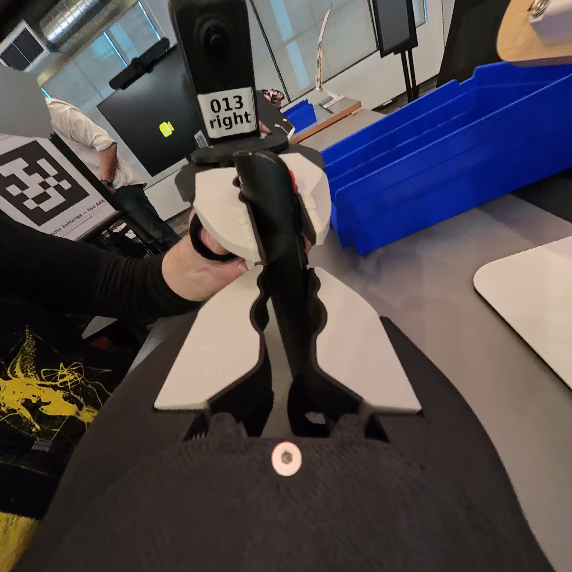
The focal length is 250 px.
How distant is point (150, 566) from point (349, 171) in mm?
496

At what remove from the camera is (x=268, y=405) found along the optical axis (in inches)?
9.14

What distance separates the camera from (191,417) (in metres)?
0.060

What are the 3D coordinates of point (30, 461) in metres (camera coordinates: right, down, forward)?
(-0.265, 0.182, 0.254)

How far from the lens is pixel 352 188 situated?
0.878 ft

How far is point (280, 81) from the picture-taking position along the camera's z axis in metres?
4.041

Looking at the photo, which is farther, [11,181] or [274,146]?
[11,181]

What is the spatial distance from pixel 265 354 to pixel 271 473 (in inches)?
1.32

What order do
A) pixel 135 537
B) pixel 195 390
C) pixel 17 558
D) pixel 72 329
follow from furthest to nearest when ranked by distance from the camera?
pixel 72 329, pixel 17 558, pixel 195 390, pixel 135 537

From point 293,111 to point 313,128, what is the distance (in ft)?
2.267

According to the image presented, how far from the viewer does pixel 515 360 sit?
0.561 ft

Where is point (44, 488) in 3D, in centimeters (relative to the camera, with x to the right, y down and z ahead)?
(-25.2, 21.1, 25.6)

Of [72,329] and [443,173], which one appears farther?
[72,329]

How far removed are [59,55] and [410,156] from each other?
5.524m

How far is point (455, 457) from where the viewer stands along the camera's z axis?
5.3cm

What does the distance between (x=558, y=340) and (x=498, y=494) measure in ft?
0.604

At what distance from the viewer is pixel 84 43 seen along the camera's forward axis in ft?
12.039

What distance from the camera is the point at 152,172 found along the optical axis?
3638mm

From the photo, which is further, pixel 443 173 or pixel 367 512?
pixel 443 173

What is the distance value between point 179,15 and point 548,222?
0.346 metres

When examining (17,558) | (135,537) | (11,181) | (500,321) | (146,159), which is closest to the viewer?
(135,537)

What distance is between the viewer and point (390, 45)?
1357 millimetres

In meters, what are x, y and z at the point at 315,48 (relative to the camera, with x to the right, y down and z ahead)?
(0.465, -3.702, 3.860)
